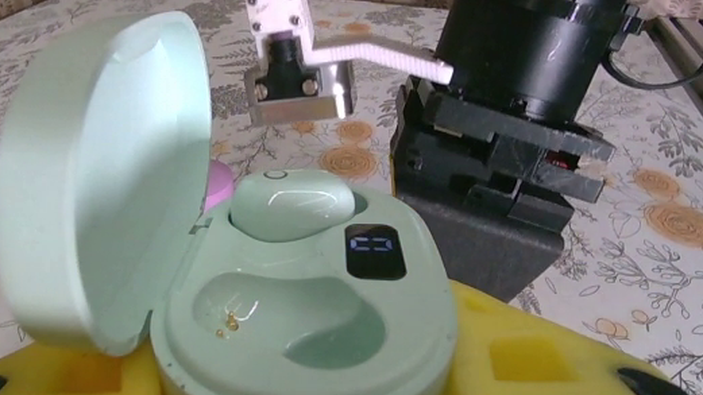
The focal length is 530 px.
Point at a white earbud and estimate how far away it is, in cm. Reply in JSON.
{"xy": [278, 205], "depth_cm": 9.0}
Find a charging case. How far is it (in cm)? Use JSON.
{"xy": [309, 340], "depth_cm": 7.0}
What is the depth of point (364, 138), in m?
0.387
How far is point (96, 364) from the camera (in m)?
0.069
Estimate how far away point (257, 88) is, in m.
0.193
